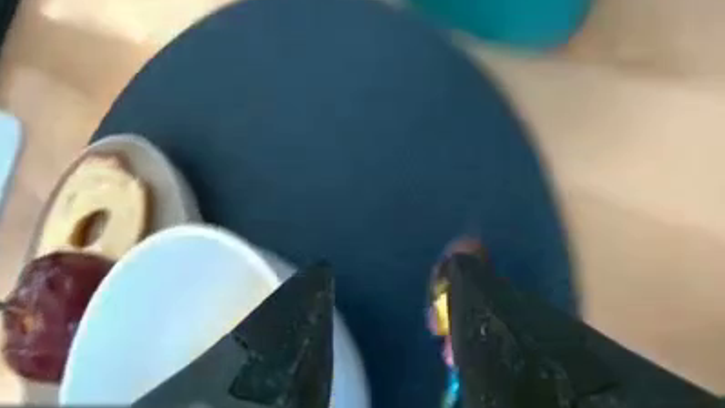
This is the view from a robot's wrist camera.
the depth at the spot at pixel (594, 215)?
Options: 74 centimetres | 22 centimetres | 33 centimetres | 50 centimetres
22 centimetres
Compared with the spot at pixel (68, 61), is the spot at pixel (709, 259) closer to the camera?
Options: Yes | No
Yes
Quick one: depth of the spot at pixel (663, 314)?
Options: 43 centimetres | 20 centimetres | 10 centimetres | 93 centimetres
20 centimetres
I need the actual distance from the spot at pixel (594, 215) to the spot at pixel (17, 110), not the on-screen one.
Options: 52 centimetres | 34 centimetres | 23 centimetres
52 centimetres
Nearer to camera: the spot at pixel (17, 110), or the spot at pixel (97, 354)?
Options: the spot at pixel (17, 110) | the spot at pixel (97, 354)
the spot at pixel (97, 354)
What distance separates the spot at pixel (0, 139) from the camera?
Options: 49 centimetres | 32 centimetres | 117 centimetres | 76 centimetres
49 centimetres
